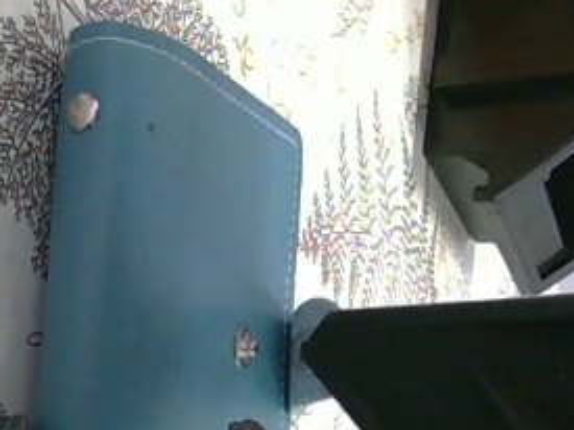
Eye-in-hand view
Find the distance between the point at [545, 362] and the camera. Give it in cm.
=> Approximately 15.1 centimeters.
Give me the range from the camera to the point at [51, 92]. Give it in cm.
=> I'd say 15.7 centimeters.
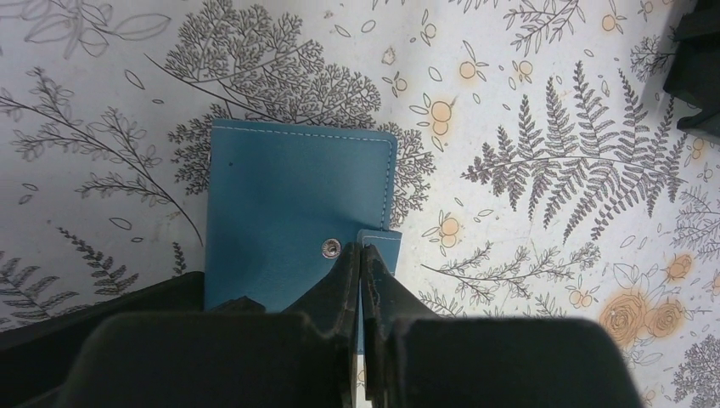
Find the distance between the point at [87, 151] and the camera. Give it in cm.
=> Approximately 14.5 centimeters.
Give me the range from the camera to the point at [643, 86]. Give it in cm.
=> I'd say 20.9 centimeters.
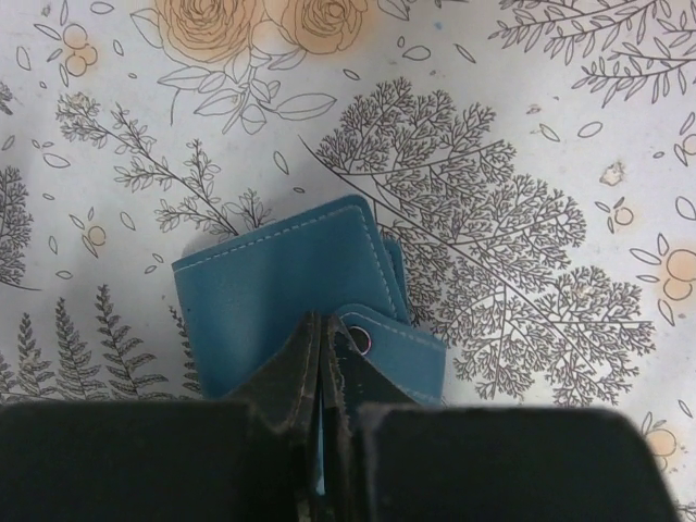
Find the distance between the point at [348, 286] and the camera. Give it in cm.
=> Approximately 14.3 centimeters.
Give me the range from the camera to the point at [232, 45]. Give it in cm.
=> I'd say 15.8 centimeters.
